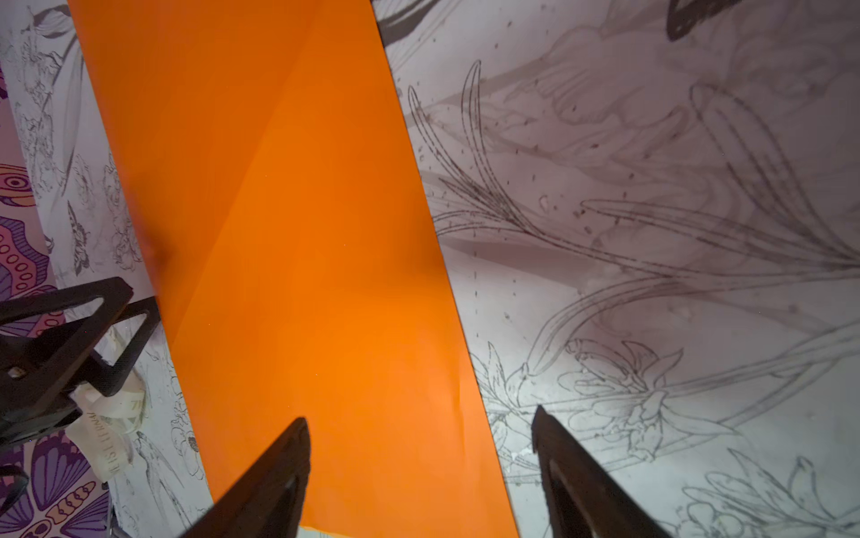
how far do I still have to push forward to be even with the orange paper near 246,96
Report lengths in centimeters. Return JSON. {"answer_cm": 14.5}
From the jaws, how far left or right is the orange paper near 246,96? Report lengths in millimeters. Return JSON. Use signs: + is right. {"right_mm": -104}
